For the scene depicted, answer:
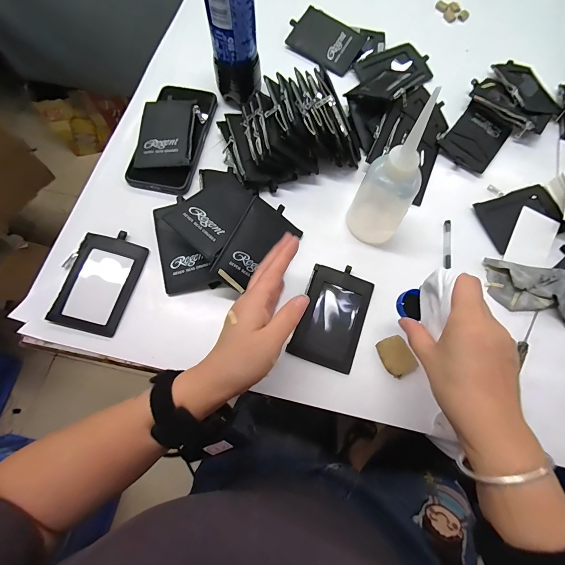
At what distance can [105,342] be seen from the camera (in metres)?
0.346

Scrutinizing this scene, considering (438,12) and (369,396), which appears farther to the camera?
(438,12)

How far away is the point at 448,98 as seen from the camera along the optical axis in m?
0.464

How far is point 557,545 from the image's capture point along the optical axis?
18.0cm

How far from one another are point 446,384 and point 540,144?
1.452 ft

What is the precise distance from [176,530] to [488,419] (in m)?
0.224

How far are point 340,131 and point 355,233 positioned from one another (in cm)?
12.0

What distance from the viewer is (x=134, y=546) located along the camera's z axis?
203 mm

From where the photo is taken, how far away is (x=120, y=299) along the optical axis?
36.0 centimetres

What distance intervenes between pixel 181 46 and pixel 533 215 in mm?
595

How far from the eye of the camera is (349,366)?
34.0cm

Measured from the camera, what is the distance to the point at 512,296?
37.0cm

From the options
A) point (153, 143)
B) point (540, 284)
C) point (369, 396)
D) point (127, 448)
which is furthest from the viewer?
point (153, 143)

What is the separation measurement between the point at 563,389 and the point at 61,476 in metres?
0.498

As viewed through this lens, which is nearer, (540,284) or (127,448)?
(127,448)

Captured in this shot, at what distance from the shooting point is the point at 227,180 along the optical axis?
15.67 inches

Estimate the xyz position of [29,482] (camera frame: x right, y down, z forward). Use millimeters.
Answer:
(-194, 154, 245)

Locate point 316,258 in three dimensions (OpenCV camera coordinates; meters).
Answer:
(0.041, -0.028, 0.378)

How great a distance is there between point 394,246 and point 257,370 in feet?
0.817

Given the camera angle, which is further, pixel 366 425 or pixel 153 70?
pixel 366 425

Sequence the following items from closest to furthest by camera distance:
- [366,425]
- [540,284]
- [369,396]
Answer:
[369,396] → [540,284] → [366,425]

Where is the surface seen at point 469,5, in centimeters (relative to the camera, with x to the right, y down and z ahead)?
(33.8, -49.7, 57.1)

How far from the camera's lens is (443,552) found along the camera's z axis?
391 millimetres
